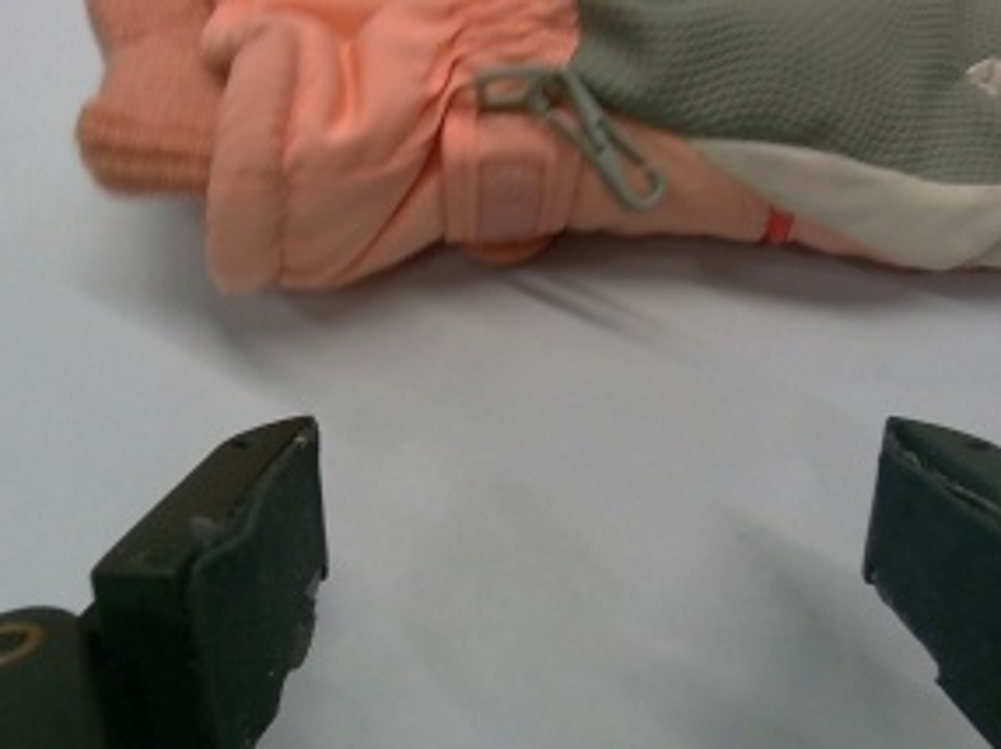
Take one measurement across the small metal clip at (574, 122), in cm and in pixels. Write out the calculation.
True size ≈ 3.7 cm
Edges: (498, 70), (662, 183)
Size in pixels = √((662 - 498)² + (183 - 70)²) = 199 px
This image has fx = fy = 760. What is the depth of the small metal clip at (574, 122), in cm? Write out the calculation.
Depth = focal length · true size / size in pixels = 760 · 3.7 / 199 = 14.1 cm
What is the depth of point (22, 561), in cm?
13.0
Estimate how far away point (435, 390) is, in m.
0.146
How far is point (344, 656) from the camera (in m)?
0.123
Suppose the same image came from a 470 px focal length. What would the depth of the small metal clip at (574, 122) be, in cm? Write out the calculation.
Depth = focal length · true size / size in pixels = 470 · 3.7 / 199 = 8.7 cm
